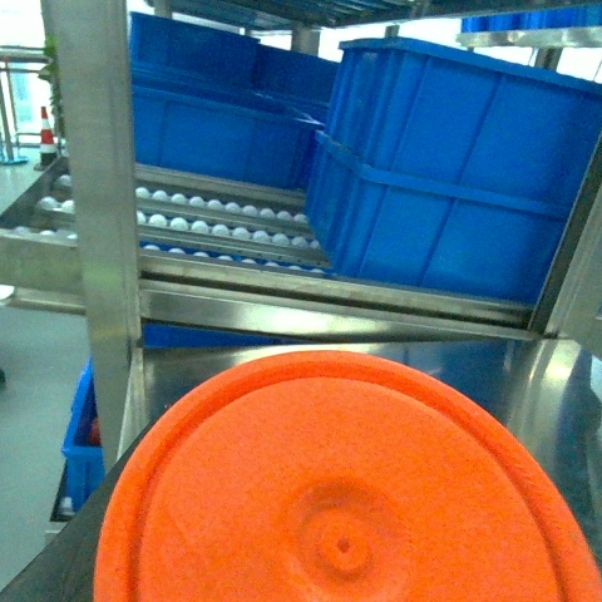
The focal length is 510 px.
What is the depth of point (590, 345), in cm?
79.3
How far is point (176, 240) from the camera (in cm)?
82.3
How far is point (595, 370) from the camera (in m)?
0.655
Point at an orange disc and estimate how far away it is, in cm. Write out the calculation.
Position in the image: (312, 475)
Edges: (121, 477), (547, 477)
Apparent size = 547 - 121 = 426 px
True size ~ 5.8 cm
Depth = focal length * true size / apparent size = 510 * 5.8 / 426 = 6.9 cm
